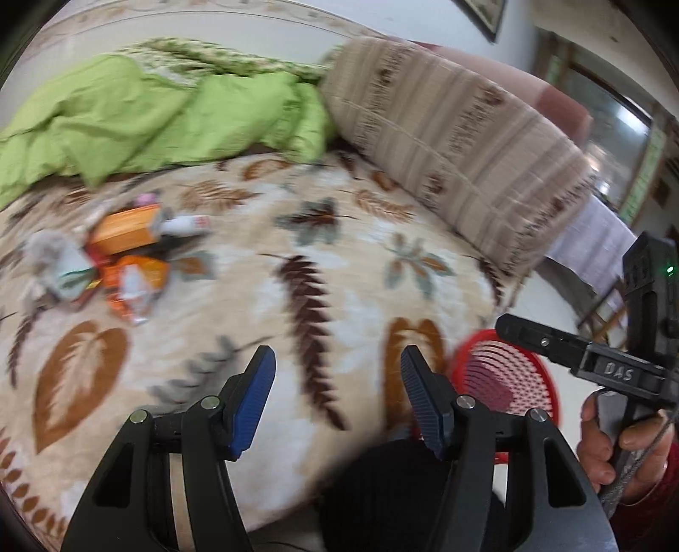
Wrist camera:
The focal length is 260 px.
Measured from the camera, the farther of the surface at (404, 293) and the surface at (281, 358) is the surface at (404, 293).
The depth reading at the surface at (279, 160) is 627 mm.
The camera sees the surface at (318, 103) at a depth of 634 mm.
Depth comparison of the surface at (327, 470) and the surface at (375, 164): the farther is the surface at (375, 164).
